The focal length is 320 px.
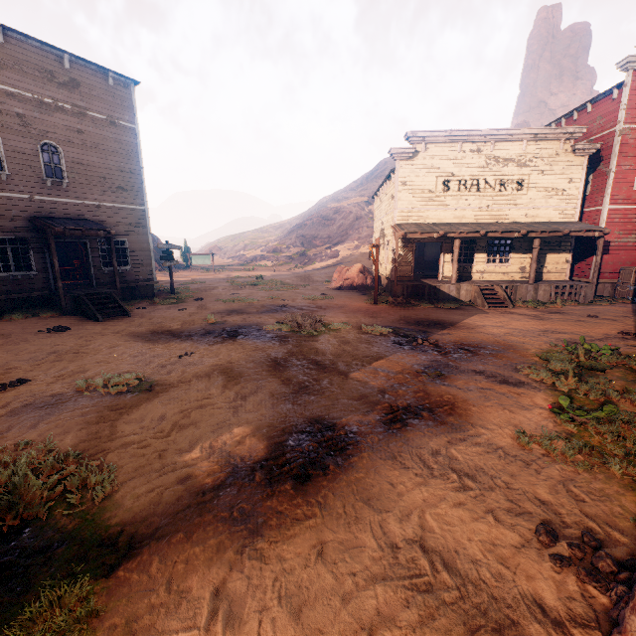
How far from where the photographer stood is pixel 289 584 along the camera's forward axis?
2.84 m

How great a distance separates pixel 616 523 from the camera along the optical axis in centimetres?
347

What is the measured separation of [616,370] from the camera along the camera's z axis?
768 cm

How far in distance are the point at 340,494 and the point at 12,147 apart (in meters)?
17.8

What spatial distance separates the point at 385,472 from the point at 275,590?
1972 millimetres

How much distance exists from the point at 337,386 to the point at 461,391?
8.51 feet

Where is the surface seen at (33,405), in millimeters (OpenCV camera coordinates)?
(-5316, 1642, 5938)

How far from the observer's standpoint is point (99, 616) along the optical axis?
8.55ft

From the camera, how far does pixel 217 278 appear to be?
30.0m

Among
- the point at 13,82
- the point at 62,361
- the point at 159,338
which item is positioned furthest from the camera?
the point at 13,82

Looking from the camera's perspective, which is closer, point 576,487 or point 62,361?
point 576,487

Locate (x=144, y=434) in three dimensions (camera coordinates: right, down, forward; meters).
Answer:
(-2.79, 1.88, 5.12)

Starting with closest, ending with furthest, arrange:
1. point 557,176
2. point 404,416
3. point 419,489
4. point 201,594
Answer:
point 201,594, point 419,489, point 404,416, point 557,176

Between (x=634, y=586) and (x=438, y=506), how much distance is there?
1.62 metres

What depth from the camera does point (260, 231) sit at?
252 feet

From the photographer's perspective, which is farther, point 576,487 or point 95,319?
point 95,319

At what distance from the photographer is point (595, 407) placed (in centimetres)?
589

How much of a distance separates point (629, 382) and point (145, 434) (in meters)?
9.83

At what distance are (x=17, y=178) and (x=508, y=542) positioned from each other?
19.0 m

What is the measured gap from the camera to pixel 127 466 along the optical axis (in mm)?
4383

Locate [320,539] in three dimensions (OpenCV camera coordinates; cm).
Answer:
(3, 229, 330)

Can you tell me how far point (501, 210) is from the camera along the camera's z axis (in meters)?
17.8

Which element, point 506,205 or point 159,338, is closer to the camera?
point 159,338
